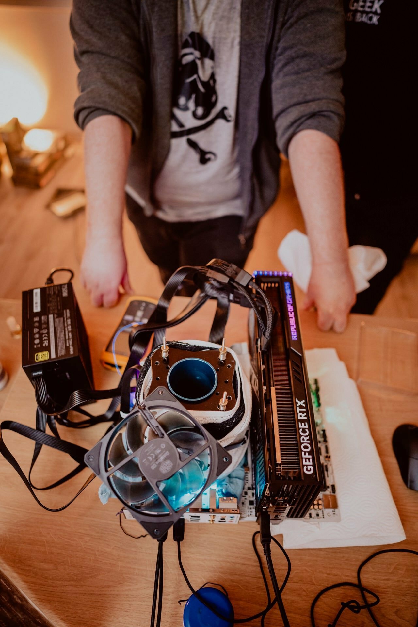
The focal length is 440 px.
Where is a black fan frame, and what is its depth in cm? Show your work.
Location: (145, 410)
Edge pixels: (138, 521), (175, 397)
Apparent span = sqrt((175 - 138)^2 + (521 - 397)^2) = 129 px
Physical span ≈ 13.9 cm
Depth = focal length * physical span / apparent span = 440 * 13.9 / 129 = 47.4 cm
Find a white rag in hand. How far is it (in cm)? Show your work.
Location: (303, 260)
Edge pixels: (277, 254), (383, 266)
Apparent span = sqrt((383 - 277)^2 + (266 - 254)^2) = 107 px
Physical span ≈ 21.7 cm
Depth = focal length * physical span / apparent span = 440 * 21.7 / 107 = 89.2 cm
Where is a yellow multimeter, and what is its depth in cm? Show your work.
Location: (124, 330)
Edge pixels: (107, 368), (146, 296)
Apparent span = sqrt((146 - 107)^2 + (368 - 296)^2) = 82 px
Physical span ≈ 14.3 cm
Depth = focal length * physical span / apparent span = 440 * 14.3 / 82 = 76.7 cm
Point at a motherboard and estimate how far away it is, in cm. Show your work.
Location: (247, 499)
Edge pixels: (188, 522), (330, 459)
Apparent span = sqrt((330 - 188)^2 + (522 - 459)^2) = 155 px
Physical span ≈ 20.9 cm
Depth = focal length * physical span / apparent span = 440 * 20.9 / 155 = 59.3 cm
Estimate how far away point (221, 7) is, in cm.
76.0
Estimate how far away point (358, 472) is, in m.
0.631
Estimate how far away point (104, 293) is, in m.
0.794
